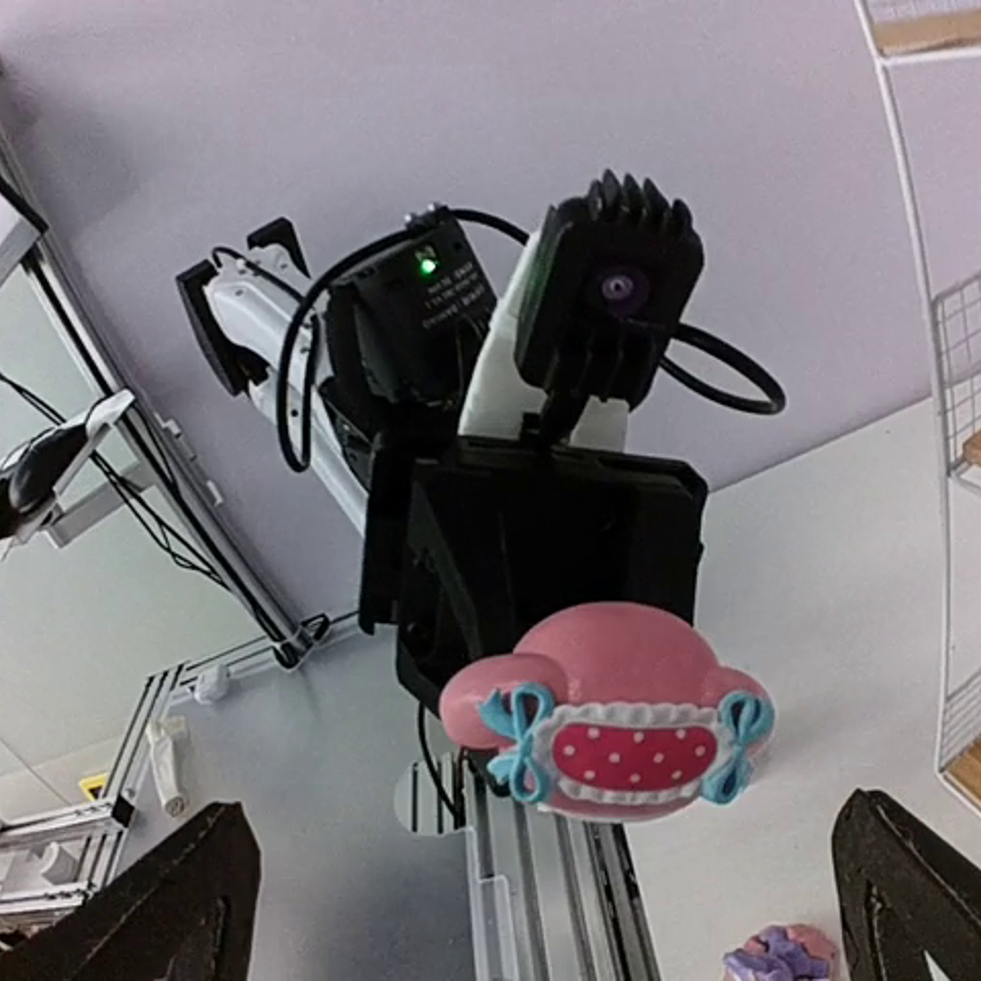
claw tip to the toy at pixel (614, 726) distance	2 centimeters
